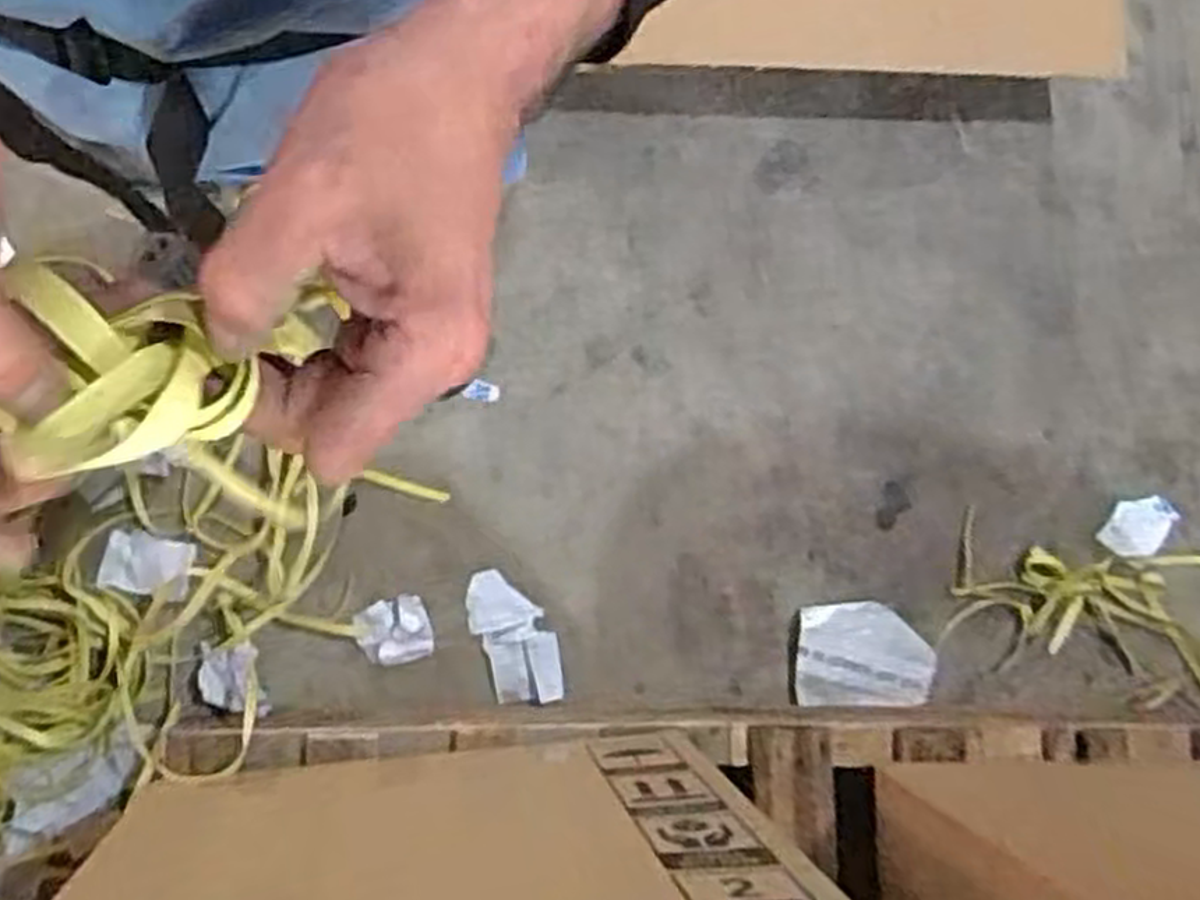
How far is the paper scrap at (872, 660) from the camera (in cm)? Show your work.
Opposite edges: (793, 655), (936, 655)
Actual size: about 17.6 cm
Size in pixels = 936 - 793 = 143 px
Focal length: about 1070 px
Distance = focal length * actual size / size in pixels = 1070 * 17.6 / 143 = 131.7 cm
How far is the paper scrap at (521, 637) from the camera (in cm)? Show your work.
Opposite edges: (488, 569), (541, 706)
Actual size: about 18.2 cm
Size in pixels = sqrt((541 - 488)^2 + (706 - 569)^2) = 147 px
Distance = focal length * actual size / size in pixels = 1070 * 18.2 / 147 = 132.5 cm
